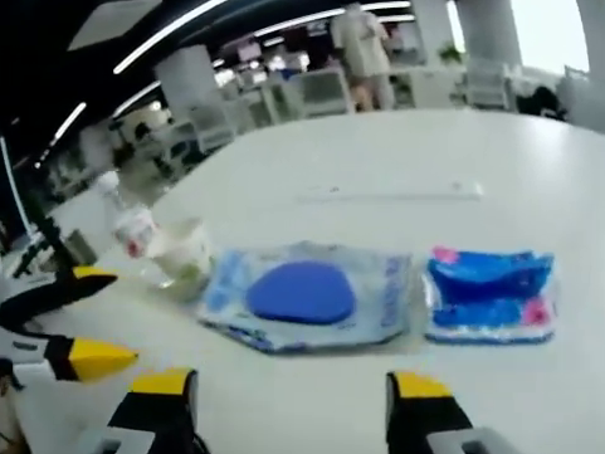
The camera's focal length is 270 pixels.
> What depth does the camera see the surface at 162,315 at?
About 11.4 inches.
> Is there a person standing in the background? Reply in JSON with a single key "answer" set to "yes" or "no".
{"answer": "yes"}
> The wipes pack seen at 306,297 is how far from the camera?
About 9.7 inches.
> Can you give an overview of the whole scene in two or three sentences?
A white table fills most of the view, holding a pale blue pack with a dark blue oval lid, a bright blue and pink pack, a cup and a bottle. Black gripper fingers with yellow tips reach in from the bottom and left. Behind the table is an office with chairs, strip lights on a dark ceiling and a person standing.
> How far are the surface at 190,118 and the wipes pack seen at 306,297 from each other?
About 117.1 inches.
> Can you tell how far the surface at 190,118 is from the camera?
About 103.3 inches.
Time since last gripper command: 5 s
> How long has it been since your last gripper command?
It has been 5 s since my last gripper command.
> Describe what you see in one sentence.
Two soft packs, a bottle and a cup sit on a white table in an office, with black and yellow gripper fingers in the foreground.
